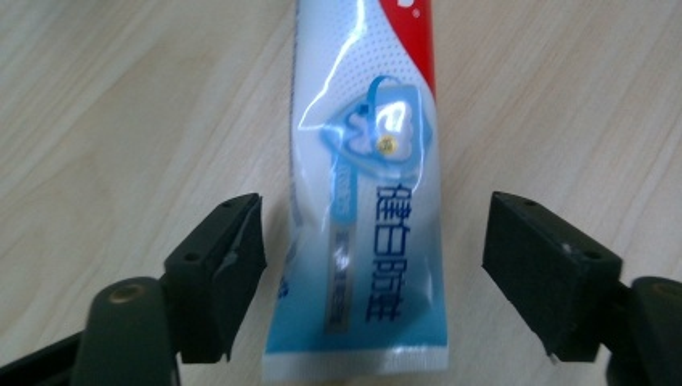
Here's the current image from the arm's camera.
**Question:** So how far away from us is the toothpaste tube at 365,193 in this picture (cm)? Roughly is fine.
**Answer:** 10 cm.

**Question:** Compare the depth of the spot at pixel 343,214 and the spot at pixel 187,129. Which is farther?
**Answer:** The spot at pixel 187,129.

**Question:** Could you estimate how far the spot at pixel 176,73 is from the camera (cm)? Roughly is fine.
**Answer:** 12 cm.

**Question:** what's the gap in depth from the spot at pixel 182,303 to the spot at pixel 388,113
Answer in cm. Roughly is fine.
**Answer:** 3 cm.

